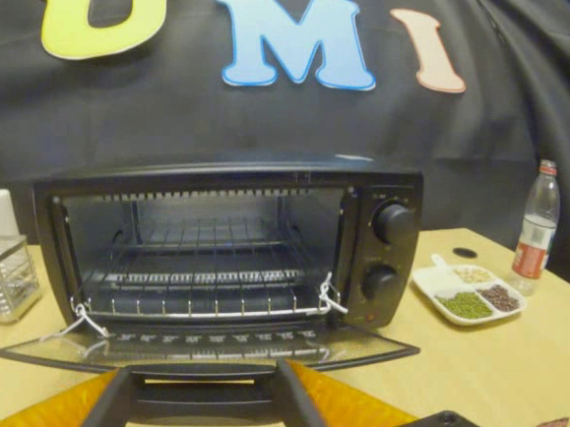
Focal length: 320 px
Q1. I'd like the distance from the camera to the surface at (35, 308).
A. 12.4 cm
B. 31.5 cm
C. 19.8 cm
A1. B.

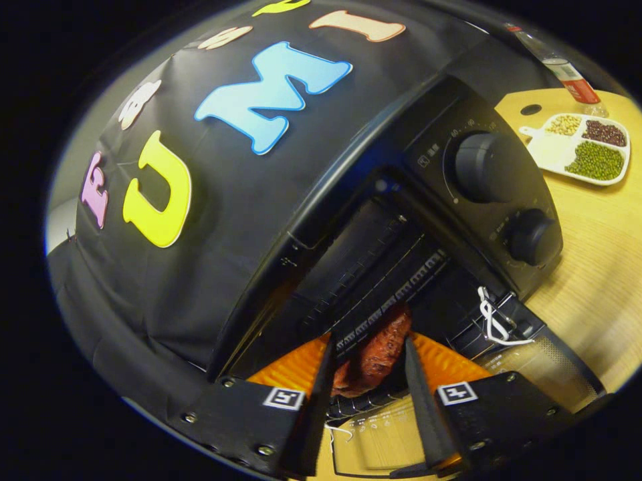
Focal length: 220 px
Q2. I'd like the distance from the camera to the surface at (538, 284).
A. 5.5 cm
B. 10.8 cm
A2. B.

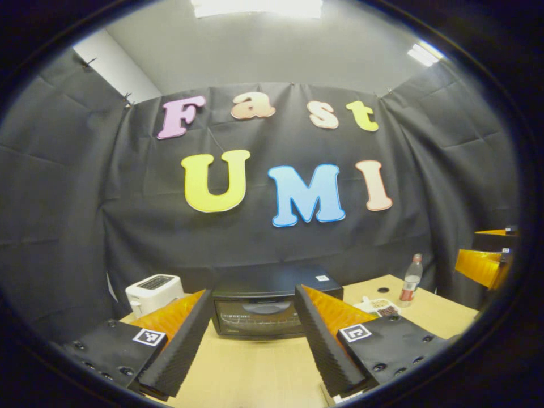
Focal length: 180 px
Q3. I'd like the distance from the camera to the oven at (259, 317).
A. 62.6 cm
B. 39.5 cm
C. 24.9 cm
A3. B.

